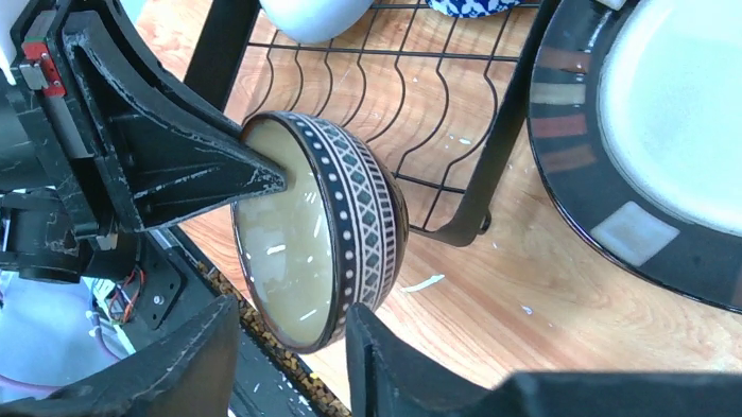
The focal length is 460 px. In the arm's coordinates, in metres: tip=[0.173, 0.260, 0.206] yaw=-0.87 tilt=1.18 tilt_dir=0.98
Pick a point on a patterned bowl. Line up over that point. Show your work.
Patterned bowl: pixel (321, 232)
Where the gripper would land: (340, 313)
Gap right in the image ≈ -0.004 m
Gap up in the image ≈ 0.031 m
Image right, in the arm's axes = (cos(yaw), sin(yaw)) = (cos(-0.87), sin(-0.87)) = (0.645, -0.764)
Image up, in the arm's axes = (-sin(yaw), cos(yaw)) = (0.764, 0.645)
Move = gap right × image right + gap up × image up = -0.004 × (0.645, -0.764) + 0.031 × (0.764, 0.645) = (0.021, 0.023) m
New position = tip + move = (0.173, 0.260) + (0.021, 0.023) = (0.194, 0.283) m
Length of the move = √(0.021² + 0.023²) = 0.031 m
Lined up before the move (within 0.02 m)? 0.031 ≥ 0.02, so no
